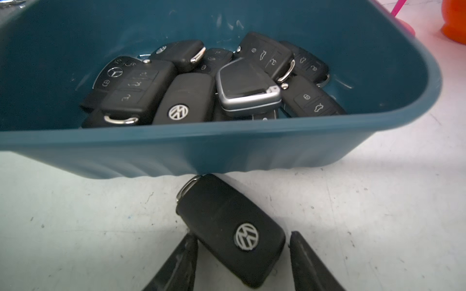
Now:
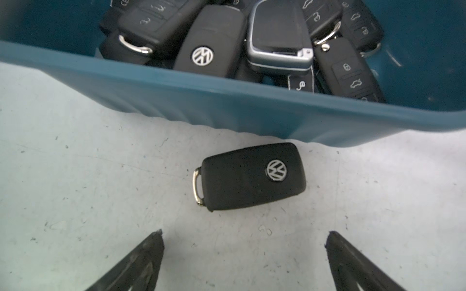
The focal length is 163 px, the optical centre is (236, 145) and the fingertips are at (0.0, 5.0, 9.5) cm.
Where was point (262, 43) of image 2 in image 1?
[233, 92]
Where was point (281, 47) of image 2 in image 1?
[250, 91]
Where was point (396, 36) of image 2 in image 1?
[339, 67]
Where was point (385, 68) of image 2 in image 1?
[339, 92]
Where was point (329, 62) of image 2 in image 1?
[291, 96]
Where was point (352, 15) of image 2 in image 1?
[300, 59]
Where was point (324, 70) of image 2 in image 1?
[288, 103]
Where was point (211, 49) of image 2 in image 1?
[185, 105]
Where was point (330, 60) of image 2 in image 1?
[291, 95]
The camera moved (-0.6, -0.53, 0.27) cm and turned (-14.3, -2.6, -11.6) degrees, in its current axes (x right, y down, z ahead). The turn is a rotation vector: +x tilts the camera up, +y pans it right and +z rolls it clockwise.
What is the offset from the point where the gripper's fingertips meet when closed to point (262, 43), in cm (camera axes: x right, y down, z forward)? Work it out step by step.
Match in image 1: (233, 92)
Lens distortion: small, but non-square pixels can throw off triangulation
Depth by eye ≈ 9.2 cm
Right of the camera ≈ 1.5 cm
Down from the camera ≈ -5.3 cm
Offset = (right, down, depth) - fingertips = (1.5, -5.3, 9.2) - (0.0, 5.0, 9.5) = (1.5, -10.3, -0.3) cm
Would the fingertips close on that exact spot? no
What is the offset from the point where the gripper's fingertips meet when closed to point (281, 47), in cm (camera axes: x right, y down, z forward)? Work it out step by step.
Match in image 1: (250, 91)
Lens distortion: small
With the camera's turn undone = (250, 91) rotated by (14.3, 2.6, 11.6) degrees = (276, 46)
Parallax in x = 276 - 281 = -5 px, too small to triangulate
Depth by eye ≈ 9.1 cm
Right of the camera ≈ 2.5 cm
Down from the camera ≈ -5.1 cm
Offset = (right, down, depth) - fingertips = (2.5, -5.1, 9.1) - (0.0, 5.0, 9.5) = (2.5, -10.1, -0.4) cm
Would the fingertips close on that exact spot? no
